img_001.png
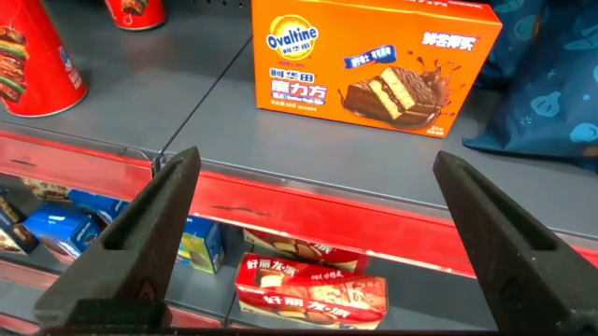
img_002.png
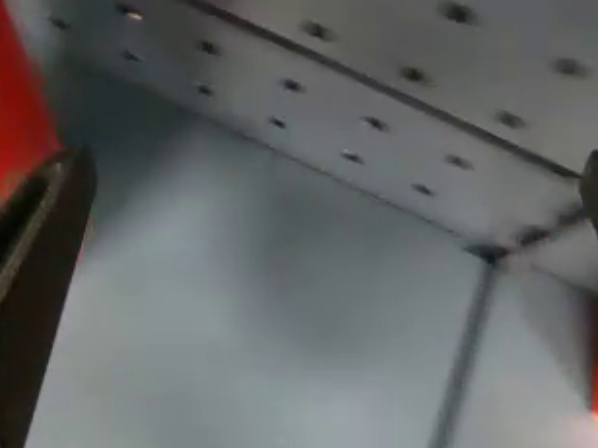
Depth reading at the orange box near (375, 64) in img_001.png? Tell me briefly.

Maybe 243 mm.

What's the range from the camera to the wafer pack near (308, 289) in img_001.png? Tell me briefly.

Its depth is about 478 mm.

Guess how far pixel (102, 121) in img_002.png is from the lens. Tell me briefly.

I'd say 221 mm.

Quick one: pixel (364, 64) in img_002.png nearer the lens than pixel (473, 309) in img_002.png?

yes

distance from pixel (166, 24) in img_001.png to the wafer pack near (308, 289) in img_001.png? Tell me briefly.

My estimate is 449 mm.

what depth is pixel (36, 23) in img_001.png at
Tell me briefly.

Depth: 245 mm.

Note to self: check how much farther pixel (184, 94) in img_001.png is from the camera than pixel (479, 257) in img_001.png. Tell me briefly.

That's about 221 mm.

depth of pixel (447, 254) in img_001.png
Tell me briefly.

I'd say 235 mm.

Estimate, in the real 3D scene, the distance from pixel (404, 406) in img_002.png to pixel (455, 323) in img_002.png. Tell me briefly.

Roughly 33 mm in a straight line.

